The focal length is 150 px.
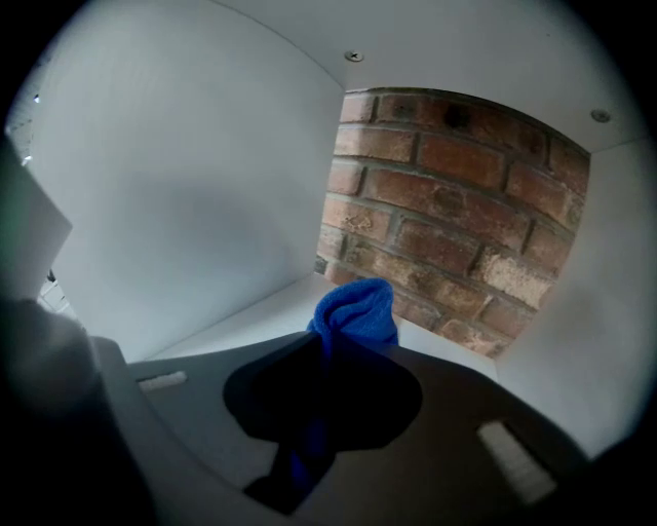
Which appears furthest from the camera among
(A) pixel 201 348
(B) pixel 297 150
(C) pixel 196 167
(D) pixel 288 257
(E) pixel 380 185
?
(E) pixel 380 185

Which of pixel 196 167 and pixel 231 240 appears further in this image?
pixel 231 240

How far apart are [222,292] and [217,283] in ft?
0.034

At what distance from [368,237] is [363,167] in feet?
0.365

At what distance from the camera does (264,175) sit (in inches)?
4.07

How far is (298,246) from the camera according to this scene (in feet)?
0.555

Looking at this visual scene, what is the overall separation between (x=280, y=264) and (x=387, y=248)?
0.163 m

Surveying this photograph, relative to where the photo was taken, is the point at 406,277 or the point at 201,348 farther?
the point at 406,277

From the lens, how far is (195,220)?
77 mm

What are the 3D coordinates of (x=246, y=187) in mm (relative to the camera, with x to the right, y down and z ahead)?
(-57, -51, 97)

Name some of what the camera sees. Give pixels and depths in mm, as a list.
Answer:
- white shelf [246,325]: 120 mm
- blue cloth [355,310]: 110 mm

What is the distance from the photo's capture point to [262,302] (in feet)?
0.486

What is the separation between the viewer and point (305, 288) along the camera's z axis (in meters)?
0.182

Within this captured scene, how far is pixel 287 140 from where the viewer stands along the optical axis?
0.104 m

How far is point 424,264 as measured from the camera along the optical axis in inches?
8.07

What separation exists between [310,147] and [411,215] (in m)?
0.158

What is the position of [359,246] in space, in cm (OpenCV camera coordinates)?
(5.5, -2.3, 25.9)

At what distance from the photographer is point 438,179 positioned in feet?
0.531
